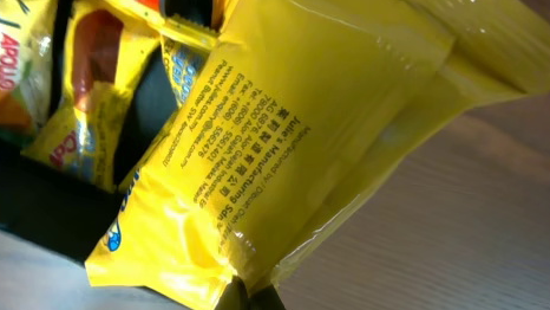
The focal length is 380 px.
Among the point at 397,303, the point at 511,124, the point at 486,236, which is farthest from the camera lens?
the point at 397,303

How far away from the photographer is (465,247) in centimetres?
25.5

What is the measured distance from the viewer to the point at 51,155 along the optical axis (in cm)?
19.6

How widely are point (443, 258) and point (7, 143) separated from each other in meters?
0.28

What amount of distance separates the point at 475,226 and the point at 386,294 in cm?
7.3

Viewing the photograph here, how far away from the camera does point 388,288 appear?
0.27m

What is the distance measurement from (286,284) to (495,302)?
144 mm

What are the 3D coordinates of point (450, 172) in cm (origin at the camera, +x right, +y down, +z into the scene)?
(10.3, 1.0, 23.5)

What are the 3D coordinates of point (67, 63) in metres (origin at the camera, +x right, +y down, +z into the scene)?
(-0.102, -0.045, 0.181)

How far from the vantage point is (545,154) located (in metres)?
0.23

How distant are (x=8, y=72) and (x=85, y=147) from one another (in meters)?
0.05

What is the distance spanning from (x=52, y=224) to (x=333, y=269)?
17.6 cm

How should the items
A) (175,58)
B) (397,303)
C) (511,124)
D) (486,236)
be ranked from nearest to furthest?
1. (175,58)
2. (511,124)
3. (486,236)
4. (397,303)

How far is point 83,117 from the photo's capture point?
0.18 m

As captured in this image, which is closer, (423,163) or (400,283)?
(423,163)

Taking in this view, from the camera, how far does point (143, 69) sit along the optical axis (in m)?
0.20

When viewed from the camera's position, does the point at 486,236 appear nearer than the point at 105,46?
No

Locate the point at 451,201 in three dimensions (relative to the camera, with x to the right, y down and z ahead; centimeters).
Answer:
(10.8, 2.9, 24.3)

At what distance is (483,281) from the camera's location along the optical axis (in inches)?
10.43

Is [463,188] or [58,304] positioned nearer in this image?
[463,188]

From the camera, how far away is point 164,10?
15.0cm

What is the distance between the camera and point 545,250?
0.840ft

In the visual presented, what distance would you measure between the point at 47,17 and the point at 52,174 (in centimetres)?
8.6
